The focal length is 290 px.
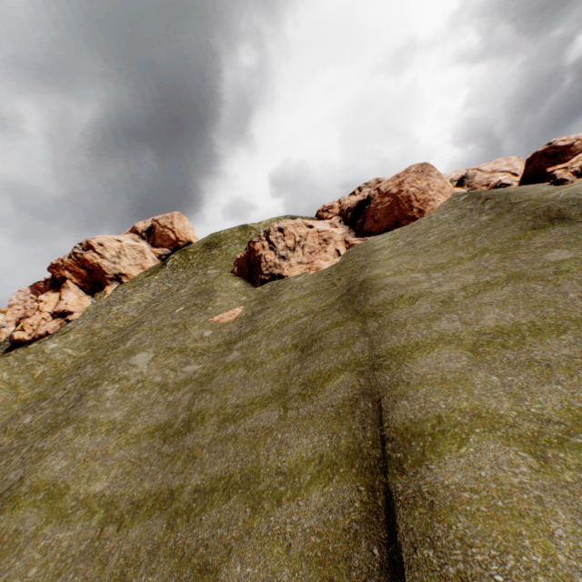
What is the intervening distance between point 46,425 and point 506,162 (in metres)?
69.4

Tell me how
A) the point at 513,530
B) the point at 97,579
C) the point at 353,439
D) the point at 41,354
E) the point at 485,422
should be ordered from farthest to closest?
the point at 41,354 → the point at 97,579 → the point at 353,439 → the point at 485,422 → the point at 513,530

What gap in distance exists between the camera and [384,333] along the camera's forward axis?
10.5m

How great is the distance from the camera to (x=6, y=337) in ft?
166

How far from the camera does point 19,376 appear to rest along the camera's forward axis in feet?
81.1

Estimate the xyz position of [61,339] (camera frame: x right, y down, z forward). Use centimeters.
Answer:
(-2428, 514, 3077)

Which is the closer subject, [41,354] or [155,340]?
[155,340]

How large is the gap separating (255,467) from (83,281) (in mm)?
57020

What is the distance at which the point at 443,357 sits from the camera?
797 centimetres

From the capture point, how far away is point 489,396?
6.25 m

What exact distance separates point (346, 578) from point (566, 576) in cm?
302

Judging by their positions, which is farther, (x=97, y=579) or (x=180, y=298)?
(x=180, y=298)

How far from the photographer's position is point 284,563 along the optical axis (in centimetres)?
562

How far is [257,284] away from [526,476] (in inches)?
1025

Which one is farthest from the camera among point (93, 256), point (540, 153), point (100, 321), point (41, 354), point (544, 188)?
point (93, 256)

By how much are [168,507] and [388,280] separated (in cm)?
1216

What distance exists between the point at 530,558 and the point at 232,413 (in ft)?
31.4

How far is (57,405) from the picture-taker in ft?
62.1

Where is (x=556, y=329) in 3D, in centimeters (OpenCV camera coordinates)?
(682, 99, 748)

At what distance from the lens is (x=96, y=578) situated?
7.74 m

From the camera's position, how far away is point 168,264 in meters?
49.5

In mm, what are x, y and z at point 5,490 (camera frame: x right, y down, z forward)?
(-12422, 8697, 12680)

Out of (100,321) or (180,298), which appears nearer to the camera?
(180,298)
